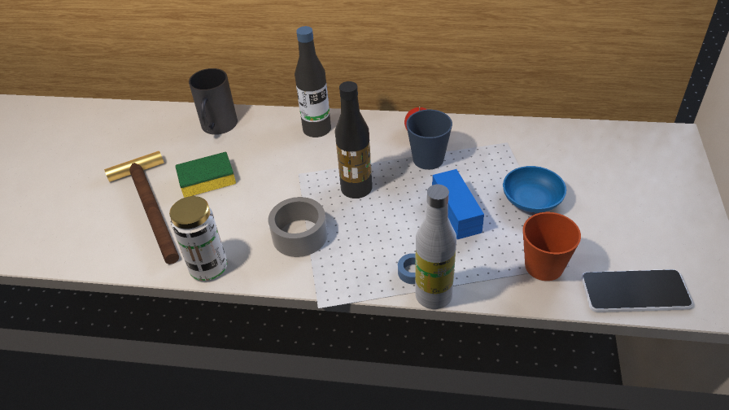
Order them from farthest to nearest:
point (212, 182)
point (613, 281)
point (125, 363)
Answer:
point (212, 182) → point (613, 281) → point (125, 363)

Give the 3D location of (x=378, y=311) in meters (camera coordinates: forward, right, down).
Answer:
(1.082, 0.023, 0.174)

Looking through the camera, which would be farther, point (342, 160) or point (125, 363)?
point (342, 160)

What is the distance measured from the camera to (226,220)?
4.007 ft

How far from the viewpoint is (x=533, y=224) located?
108.3cm

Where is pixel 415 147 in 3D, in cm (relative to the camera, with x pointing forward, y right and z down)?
(125.3, 9.6, -10.8)

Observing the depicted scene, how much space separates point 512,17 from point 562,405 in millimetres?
1075

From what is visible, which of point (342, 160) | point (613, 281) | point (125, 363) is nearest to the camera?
point (125, 363)

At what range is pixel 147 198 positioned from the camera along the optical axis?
1.236 meters

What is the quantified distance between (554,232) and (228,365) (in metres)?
0.707

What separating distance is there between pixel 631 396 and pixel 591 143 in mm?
899

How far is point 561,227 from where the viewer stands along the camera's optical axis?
108.3 centimetres

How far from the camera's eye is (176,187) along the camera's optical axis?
1290 millimetres

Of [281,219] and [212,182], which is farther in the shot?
[212,182]

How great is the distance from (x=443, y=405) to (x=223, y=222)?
2.539 feet

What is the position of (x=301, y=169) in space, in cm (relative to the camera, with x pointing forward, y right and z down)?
(130.8, -12.4, -6.9)

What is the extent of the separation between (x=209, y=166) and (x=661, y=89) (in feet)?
3.279

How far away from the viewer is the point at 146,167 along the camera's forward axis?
1318 mm

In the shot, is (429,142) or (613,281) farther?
(429,142)

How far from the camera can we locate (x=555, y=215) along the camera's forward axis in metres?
1.077

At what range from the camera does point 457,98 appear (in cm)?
157.5

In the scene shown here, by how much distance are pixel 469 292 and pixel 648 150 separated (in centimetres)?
50.5

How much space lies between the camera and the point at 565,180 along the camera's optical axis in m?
1.251
